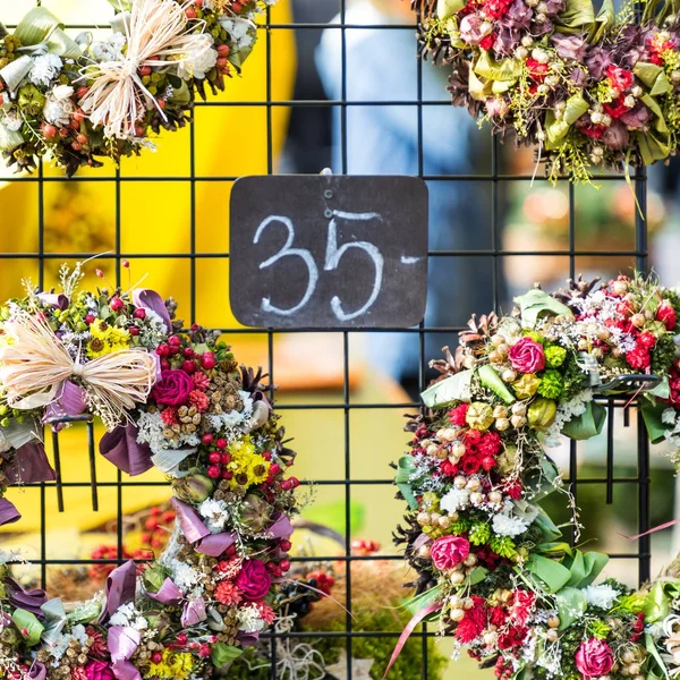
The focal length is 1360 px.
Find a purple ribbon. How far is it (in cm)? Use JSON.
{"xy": [119, 589], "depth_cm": 91.9}
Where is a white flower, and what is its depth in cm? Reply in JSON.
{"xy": [198, 59], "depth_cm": 91.5}
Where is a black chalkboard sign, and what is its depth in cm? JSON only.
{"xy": [328, 252], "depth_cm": 100.2}
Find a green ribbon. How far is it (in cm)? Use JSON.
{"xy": [540, 306], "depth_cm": 94.5}
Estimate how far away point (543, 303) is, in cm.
94.8
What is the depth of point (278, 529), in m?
0.927
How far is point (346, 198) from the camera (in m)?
1.002
